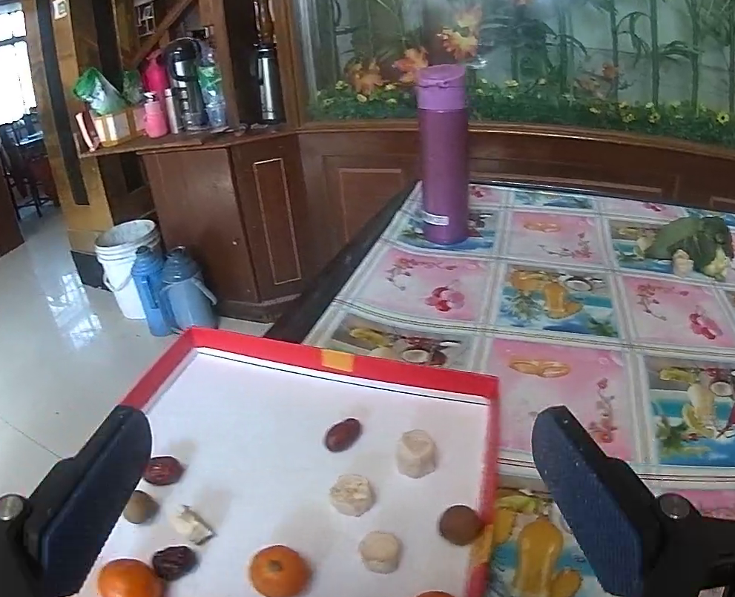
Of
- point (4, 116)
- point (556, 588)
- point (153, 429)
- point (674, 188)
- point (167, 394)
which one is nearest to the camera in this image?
point (556, 588)

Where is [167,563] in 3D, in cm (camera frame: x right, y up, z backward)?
(-11.0, -15.2, -20.9)

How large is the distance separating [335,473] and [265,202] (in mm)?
1392

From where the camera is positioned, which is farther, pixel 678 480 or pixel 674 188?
pixel 674 188

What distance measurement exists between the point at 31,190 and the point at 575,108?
4.261m

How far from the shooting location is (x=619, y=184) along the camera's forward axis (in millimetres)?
1241

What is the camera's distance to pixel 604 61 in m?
1.143

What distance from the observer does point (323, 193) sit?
1579mm

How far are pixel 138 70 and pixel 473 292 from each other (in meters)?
1.991

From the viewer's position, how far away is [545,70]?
1221 mm

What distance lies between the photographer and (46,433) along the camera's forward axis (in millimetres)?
1261

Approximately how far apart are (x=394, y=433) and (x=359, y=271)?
0.239 metres

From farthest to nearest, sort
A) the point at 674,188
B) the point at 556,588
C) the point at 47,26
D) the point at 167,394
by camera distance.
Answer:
the point at 47,26
the point at 674,188
the point at 167,394
the point at 556,588

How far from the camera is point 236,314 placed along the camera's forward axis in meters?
1.793

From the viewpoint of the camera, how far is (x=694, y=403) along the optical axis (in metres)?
0.307

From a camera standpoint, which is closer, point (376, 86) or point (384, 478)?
point (384, 478)

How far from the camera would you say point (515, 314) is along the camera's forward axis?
43.9cm

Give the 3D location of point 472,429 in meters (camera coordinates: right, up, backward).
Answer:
(0.077, -0.094, -0.316)

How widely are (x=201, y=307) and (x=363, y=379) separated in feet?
4.658

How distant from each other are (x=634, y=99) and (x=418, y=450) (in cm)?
140.5

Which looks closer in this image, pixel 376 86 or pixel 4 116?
pixel 376 86

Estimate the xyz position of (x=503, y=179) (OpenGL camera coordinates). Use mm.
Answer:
(431, 371, -1363)

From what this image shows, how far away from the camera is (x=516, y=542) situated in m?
0.240
